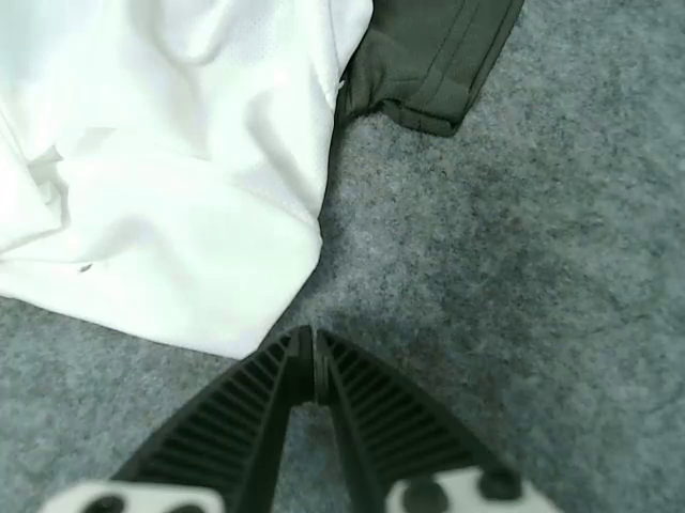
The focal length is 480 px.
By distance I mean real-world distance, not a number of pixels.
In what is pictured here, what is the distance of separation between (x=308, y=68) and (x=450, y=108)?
51 millimetres

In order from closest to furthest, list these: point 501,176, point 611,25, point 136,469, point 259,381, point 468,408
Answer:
point 136,469, point 259,381, point 468,408, point 501,176, point 611,25

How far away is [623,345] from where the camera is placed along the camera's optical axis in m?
0.163

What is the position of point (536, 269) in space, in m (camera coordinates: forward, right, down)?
(0.168, 0.068, 0.004)

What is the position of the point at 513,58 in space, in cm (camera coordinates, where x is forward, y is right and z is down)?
(19.1, 6.8, -7.8)

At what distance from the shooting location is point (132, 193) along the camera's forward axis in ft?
0.423

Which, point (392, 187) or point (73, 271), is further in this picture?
point (392, 187)

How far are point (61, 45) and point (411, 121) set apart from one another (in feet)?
0.370

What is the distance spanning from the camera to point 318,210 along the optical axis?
0.148 meters

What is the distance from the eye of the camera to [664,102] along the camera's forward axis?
7.52 inches

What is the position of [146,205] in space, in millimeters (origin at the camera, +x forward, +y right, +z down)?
(128, -51, -14)

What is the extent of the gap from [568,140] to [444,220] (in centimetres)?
6.0

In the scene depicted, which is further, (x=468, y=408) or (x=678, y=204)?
(x=678, y=204)

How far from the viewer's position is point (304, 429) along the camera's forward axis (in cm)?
14.6

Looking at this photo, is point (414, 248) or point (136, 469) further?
point (414, 248)

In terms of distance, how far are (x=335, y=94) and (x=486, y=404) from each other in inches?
4.32

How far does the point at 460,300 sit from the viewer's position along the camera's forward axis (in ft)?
0.533

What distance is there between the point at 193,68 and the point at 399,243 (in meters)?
0.085

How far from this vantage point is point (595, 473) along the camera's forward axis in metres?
0.151

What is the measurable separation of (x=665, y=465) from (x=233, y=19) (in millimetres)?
194

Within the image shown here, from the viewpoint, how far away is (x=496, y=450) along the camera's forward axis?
0.151m

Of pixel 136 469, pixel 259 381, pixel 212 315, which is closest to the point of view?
pixel 136 469

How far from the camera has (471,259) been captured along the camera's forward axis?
16.7 centimetres
